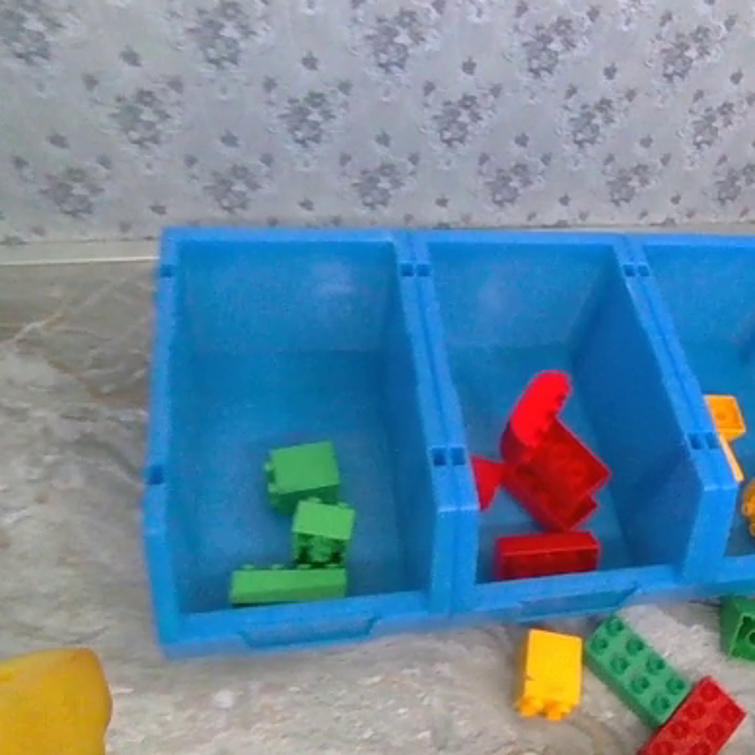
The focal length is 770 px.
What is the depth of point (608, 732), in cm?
45.3
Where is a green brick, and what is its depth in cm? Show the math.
Pixel: (621, 658)
Edges: (595, 633), (675, 710)
Size in pixels = √((675 - 595)² + (710 - 633)²) = 111 px
Real size ≈ 6.3 cm
Depth = focal length × real size / size in pixels = 770 × 6.3 / 111 = 43.7 cm
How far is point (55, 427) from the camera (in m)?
0.50
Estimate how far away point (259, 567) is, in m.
0.47
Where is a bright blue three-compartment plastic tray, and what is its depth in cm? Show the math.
Pixel: (392, 347)
Edges: (539, 234), (539, 617)
Size in pixels = 617 - 234 = 383 px
Real size ≈ 25.0 cm
Depth = focal length × real size / size in pixels = 770 × 25.0 / 383 = 50.3 cm
